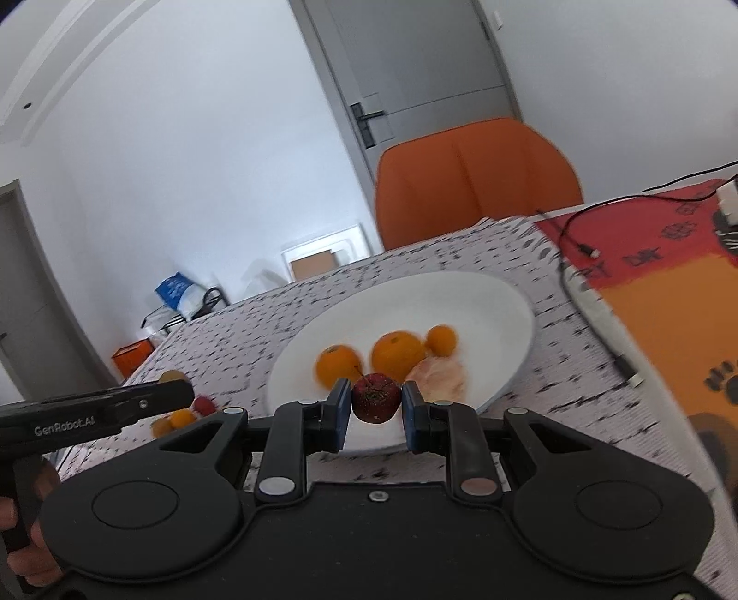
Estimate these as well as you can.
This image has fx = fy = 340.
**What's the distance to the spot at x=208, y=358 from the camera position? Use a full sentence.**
The distance between the camera and the spot at x=208, y=358 comes out to 42.2 cm.

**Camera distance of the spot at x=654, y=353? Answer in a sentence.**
Along the camera's viewing axis, the spot at x=654, y=353 is 18.4 cm out.

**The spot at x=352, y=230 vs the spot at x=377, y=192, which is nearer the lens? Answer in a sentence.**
Comparing how far the spot at x=352, y=230 and the spot at x=377, y=192 are from the camera, the nearer is the spot at x=377, y=192.

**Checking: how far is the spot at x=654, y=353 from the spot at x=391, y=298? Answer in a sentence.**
In the real scene, the spot at x=654, y=353 and the spot at x=391, y=298 are separated by 23.5 cm, point to point.

